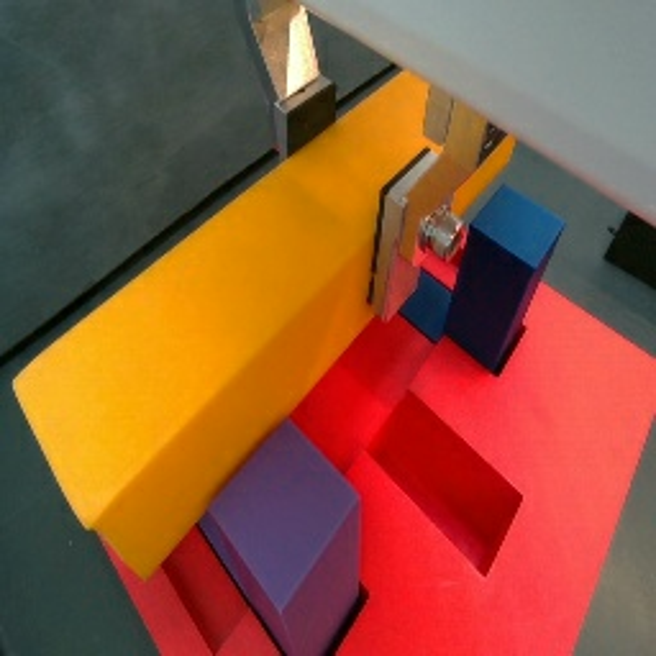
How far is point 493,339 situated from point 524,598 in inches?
3.29

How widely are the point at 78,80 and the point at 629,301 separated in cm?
42.7

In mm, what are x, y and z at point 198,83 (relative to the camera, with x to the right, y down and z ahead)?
(-104, -159, 342)

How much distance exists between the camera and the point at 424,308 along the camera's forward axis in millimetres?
236

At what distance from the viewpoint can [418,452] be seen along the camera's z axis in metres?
0.211

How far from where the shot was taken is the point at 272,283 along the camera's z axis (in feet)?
0.349

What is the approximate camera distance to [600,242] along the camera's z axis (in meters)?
0.327

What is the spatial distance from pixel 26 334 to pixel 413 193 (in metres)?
0.290

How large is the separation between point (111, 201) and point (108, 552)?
216 millimetres

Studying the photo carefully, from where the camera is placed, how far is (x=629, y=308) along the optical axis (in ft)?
0.957

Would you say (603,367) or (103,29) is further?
(103,29)

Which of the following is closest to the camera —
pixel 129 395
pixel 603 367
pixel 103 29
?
pixel 129 395

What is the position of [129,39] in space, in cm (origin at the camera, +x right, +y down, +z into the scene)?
(-15.0, -17.2, 31.3)

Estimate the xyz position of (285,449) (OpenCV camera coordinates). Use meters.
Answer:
(-0.010, 0.025, 0.113)

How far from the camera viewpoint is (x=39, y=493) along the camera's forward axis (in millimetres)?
230

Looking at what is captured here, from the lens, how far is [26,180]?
10.95 inches

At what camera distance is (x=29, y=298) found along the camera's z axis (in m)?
0.279

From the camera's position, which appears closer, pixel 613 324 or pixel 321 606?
pixel 321 606

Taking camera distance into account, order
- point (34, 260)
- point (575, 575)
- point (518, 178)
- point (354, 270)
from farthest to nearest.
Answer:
point (518, 178) > point (34, 260) > point (575, 575) > point (354, 270)

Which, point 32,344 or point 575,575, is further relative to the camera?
point 32,344

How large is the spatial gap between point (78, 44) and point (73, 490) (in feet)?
1.021

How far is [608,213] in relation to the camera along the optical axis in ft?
1.128

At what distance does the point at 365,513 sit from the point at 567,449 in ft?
0.316
